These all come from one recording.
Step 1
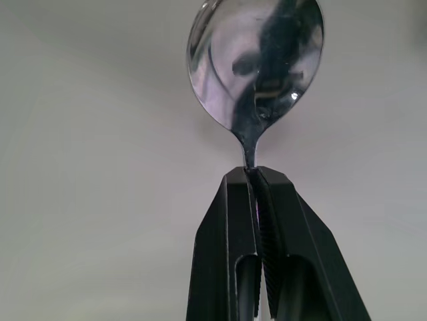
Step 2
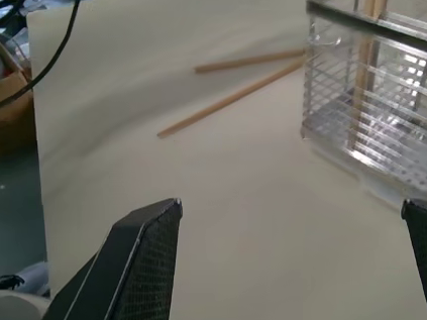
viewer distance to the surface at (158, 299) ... 7.8 cm.
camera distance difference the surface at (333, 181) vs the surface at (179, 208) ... 24.1 cm.
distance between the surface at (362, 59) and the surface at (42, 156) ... 31.8 cm.
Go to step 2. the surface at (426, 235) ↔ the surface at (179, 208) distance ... 5.9 cm.
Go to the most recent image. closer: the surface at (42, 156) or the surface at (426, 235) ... The surface at (426, 235).
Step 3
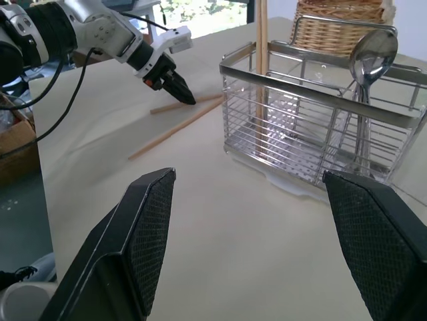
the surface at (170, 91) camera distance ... 47.5 cm.
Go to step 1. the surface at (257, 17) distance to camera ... 8.4 cm.
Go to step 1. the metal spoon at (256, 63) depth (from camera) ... 8.9 cm.
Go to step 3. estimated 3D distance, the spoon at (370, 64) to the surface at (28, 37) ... 36.5 cm.
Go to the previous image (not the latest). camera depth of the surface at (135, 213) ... 8.8 cm.
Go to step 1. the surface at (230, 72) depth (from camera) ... 9.0 cm.
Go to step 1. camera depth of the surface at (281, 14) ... 8.3 cm.
